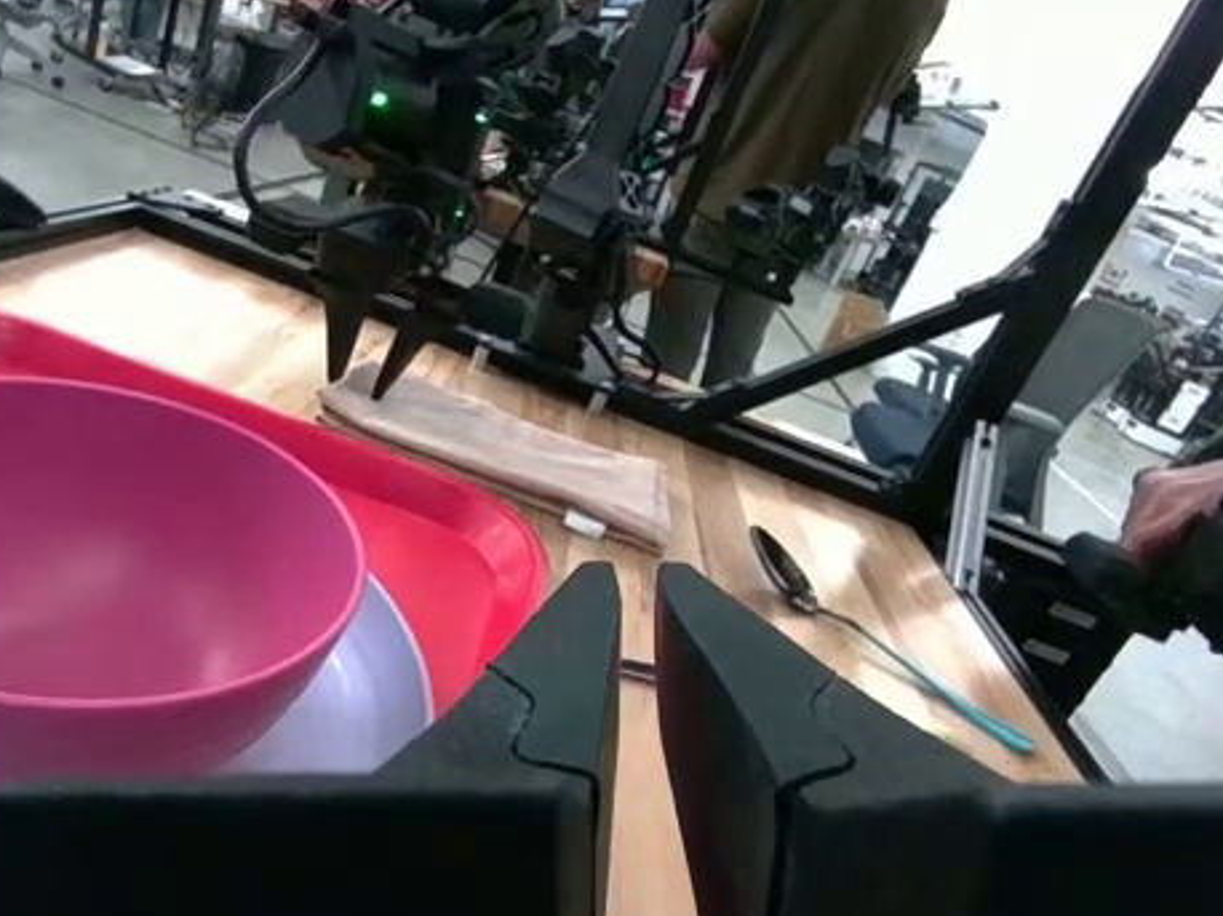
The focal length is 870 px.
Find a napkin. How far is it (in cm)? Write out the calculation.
Position in the image: (511, 447)
Edge pixels: (323, 389), (667, 513)
Size in the image = sqrt((667 - 323)^2 + (513 - 389)^2) = 366 px
Real size: about 24.1 cm
Depth = focal length * real size / size in the image = 870 * 24.1 / 366 = 57.3 cm
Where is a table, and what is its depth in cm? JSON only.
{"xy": [711, 527], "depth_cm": 62.9}
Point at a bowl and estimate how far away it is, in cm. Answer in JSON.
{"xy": [30, 572], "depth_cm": 28.5}
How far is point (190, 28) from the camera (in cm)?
497.7
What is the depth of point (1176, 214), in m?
4.033
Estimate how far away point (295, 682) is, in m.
0.221
